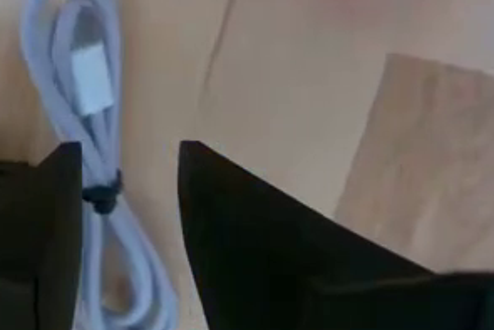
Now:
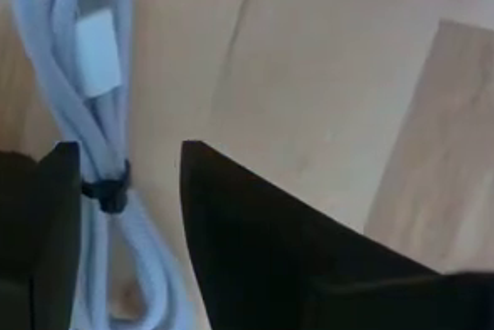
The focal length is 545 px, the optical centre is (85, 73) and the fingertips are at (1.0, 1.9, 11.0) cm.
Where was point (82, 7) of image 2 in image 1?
[78, 41]
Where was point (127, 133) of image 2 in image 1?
[118, 146]
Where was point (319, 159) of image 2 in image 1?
[288, 171]
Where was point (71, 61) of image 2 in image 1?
[69, 86]
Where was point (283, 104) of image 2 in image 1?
[256, 123]
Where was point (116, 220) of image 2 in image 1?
[107, 220]
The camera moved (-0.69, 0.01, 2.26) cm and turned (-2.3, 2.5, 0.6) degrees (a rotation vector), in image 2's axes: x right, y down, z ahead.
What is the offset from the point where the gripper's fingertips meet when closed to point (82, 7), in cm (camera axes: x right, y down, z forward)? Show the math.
Same point in image 1: (78, 41)
Lens distortion: small
With the camera's turn undone = (78, 41) rotated by (2.3, -2.5, -0.6) degrees = (54, 19)
Parallax in x = 54 - 82 = -28 px
Pixels from centre = 54 - 85 = -31 px
Depth = (focal length * move right - pixels from centre * move ahead) / parallax = (545 * (-0.69) - (-31) * 2.26) / (-28) = (-376.05 - (-70.06)) / (-28) = -305.99 / (-28) = 10.9 cm
Right of the camera = (x - centre x) * depth / focal length = (82 - 85) * 10.9 / 545 = -0.1 cm
Down from the camera = (y - centre y) * depth / focal length = (7 - 73) * 10.9 / 545 = -1.3 cm
Offset = (right, down, depth) - fingertips = (-0.1, -1.3, 10.9) - (1.0, 1.9, 11.0) = (-1.1, -3.2, -0.1) cm
Between the fingers? no
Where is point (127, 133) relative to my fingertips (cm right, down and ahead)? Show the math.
Same point in image 1: (118, 146)
Lens distortion: small
With the camera's turn undone = (118, 146) rotated by (2.3, -2.5, -0.6) degrees = (95, 124)
Parallax in x = 95 - 127 = -32 px
Pixels from centre = 95 - 85 = 10 px
Depth = (focal length * move right - pixels from centre * move ahead) / parallax = (545 * (-0.69) - 10 * 2.26) / (-32) = (-376.05 - 22.6) / (-32) = -398.65 / (-32) = 12.5 cm
Right of the camera = (x - centre x) * depth / focal length = (127 - 85) * 12.5 / 545 = 1.0 cm
Down from the camera = (y - centre y) * depth / focal length = (133 - 73) * 12.5 / 545 = 1.4 cm
Offset = (right, down, depth) - fingertips = (1.0, 1.4, 12.5) - (1.0, 1.9, 11.0) = (0.0, -0.5, 1.5) cm
Between the fingers? no
